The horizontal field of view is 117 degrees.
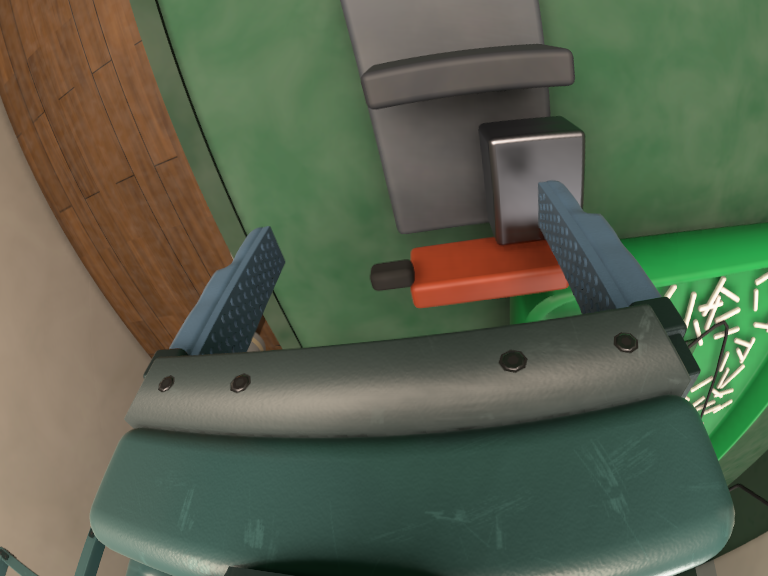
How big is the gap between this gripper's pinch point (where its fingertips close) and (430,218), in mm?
55

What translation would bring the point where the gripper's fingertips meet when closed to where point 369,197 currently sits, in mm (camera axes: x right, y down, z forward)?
(-16, -26, 64)

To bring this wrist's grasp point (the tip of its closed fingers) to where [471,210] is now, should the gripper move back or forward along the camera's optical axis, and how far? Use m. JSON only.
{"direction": "forward", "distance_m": 0.046}

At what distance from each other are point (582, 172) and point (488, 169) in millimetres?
44

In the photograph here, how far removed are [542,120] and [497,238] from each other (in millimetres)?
61

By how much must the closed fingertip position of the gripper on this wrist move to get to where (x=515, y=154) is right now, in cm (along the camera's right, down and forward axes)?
(4.8, -3.0, -0.5)

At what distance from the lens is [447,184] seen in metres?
0.187

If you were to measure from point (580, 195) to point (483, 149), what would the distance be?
0.164 feet

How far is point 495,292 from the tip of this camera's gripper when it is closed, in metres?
0.053

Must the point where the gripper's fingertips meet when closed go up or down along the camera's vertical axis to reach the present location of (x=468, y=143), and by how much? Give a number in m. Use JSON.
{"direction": "up", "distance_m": 0.045}

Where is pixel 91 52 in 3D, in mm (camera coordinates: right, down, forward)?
(-886, -713, 729)

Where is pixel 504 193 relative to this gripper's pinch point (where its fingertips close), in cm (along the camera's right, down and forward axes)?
(4.6, -1.5, 0.6)

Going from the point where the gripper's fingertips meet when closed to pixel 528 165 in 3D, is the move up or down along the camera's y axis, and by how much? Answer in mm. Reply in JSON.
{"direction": "up", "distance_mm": 26}

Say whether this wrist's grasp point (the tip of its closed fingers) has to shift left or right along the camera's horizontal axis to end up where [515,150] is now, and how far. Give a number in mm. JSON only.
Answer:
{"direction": "right", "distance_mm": 47}

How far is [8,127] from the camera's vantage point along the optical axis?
825 millimetres

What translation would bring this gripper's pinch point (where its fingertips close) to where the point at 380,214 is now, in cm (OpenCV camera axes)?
(-1.0, -1.7, 7.1)

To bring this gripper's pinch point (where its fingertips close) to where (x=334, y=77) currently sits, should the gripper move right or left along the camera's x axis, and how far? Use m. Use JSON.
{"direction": "left", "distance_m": 0.033}

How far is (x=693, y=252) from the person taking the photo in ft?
0.605

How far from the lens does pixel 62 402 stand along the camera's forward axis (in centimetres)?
104.5

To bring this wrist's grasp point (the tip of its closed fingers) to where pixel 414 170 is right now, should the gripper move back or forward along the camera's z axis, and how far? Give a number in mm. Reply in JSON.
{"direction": "forward", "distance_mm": 34}
